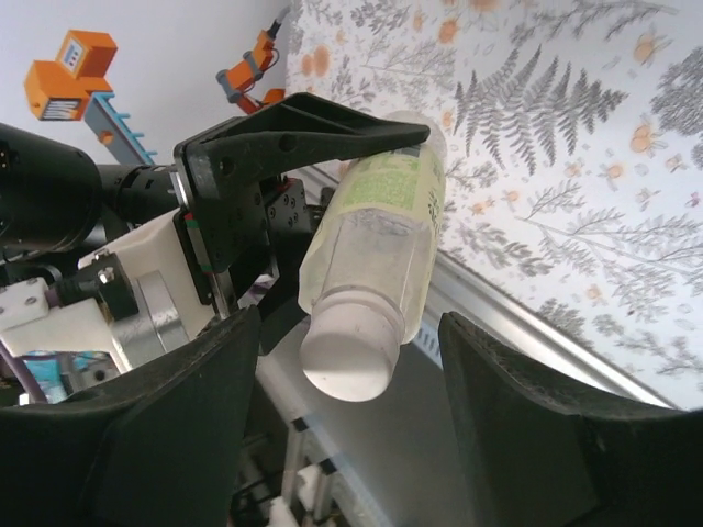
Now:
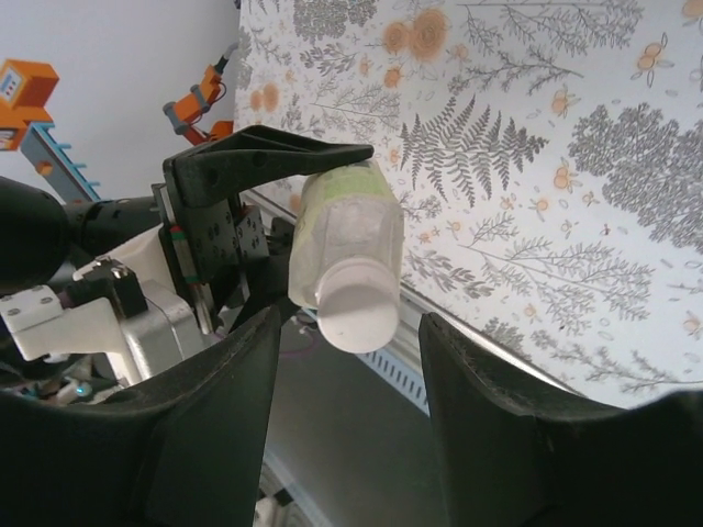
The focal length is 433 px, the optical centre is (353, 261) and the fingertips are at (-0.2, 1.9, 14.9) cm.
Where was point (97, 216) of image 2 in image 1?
[132, 183]
